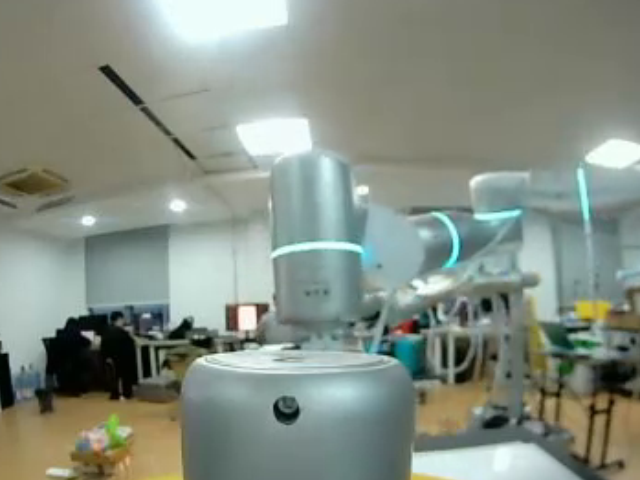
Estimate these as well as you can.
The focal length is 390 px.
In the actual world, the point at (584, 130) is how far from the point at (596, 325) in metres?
2.32

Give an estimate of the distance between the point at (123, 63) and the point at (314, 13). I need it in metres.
1.19

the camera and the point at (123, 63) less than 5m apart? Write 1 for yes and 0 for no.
1

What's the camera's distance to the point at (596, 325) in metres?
3.76

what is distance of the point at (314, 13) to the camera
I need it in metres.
1.91

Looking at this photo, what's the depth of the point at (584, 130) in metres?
3.04

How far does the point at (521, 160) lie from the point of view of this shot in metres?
3.90

